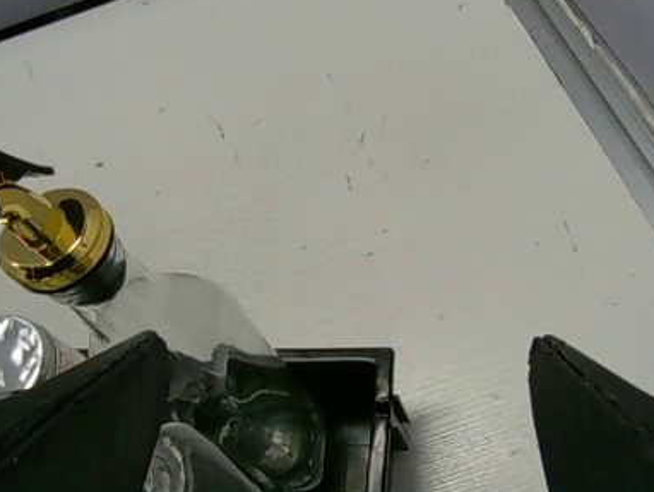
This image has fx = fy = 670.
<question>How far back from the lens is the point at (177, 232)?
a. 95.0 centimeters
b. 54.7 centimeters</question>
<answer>b</answer>
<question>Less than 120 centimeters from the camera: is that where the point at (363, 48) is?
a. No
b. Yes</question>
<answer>b</answer>
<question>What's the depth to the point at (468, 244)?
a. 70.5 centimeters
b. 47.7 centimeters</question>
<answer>b</answer>
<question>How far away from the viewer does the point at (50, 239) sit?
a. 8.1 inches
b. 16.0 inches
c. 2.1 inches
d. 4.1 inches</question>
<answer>a</answer>
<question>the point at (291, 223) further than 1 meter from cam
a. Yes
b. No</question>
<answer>b</answer>
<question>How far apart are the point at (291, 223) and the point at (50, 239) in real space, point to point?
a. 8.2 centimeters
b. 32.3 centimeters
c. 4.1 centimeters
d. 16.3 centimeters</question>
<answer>b</answer>
